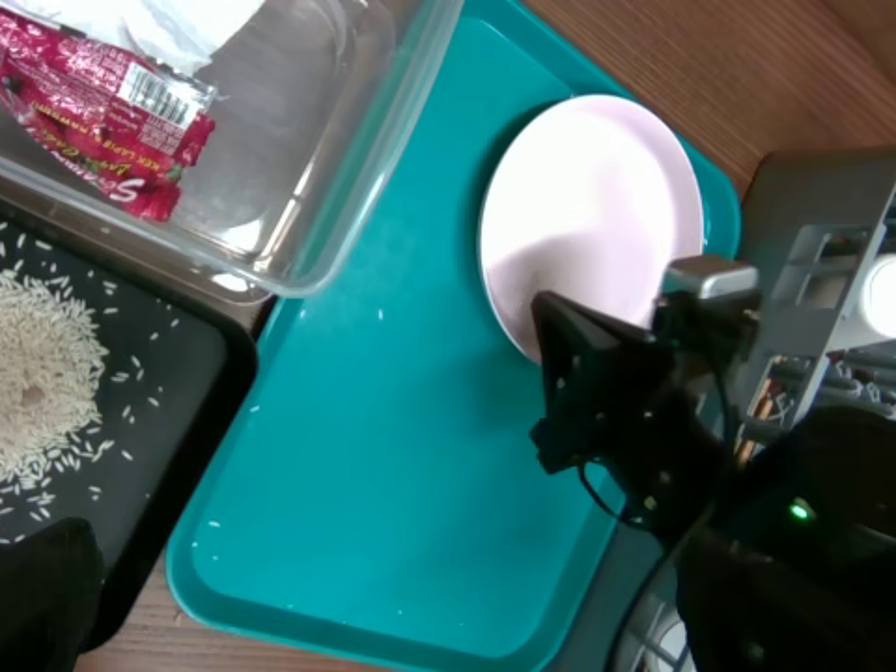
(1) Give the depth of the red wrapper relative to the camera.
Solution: 0.271 meters
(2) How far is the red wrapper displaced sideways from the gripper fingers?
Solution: 0.124 meters left
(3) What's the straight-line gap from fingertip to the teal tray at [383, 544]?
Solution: 0.320 meters
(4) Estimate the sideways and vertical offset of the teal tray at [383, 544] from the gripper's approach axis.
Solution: 0.006 meters left, 0.225 meters down
